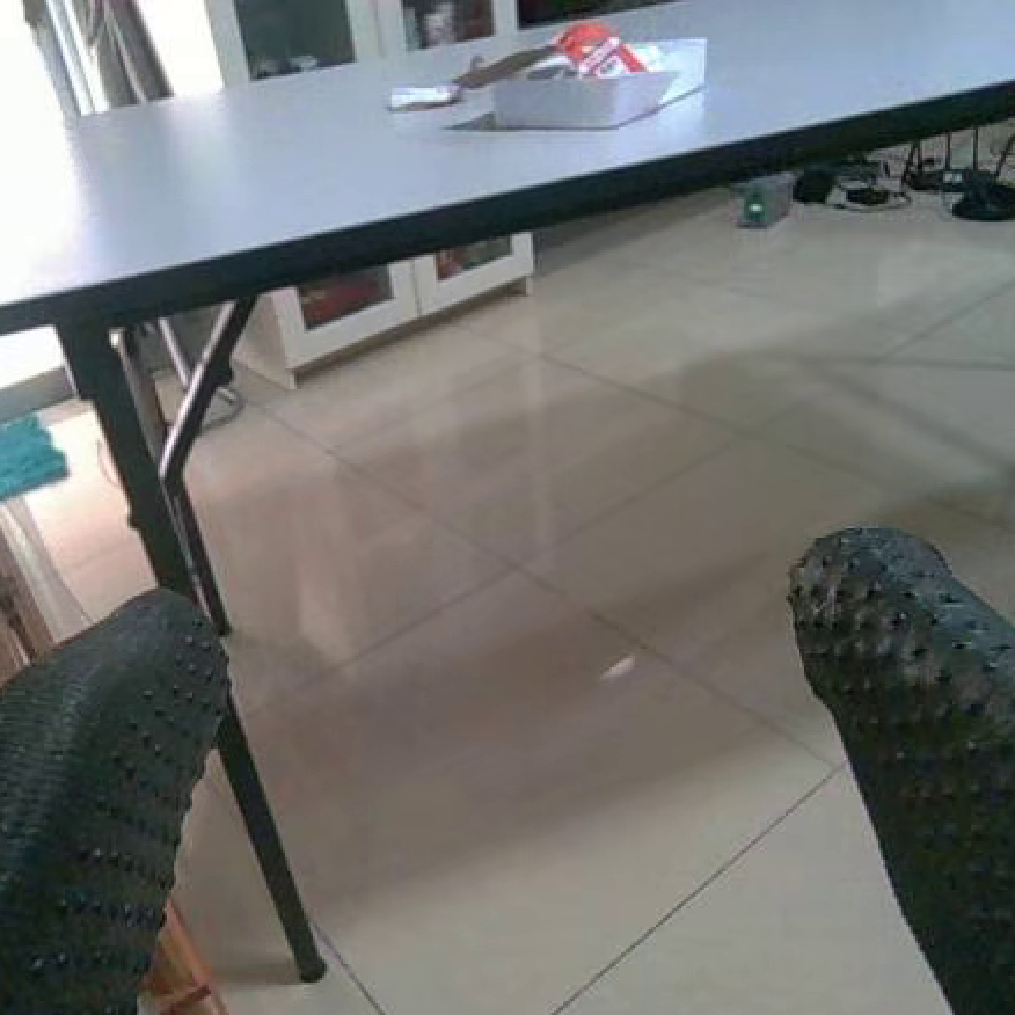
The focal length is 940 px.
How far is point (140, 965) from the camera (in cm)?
7.6
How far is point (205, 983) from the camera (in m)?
0.631
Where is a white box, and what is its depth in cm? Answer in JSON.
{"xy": [538, 98], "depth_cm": 64.9}
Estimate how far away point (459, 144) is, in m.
0.649
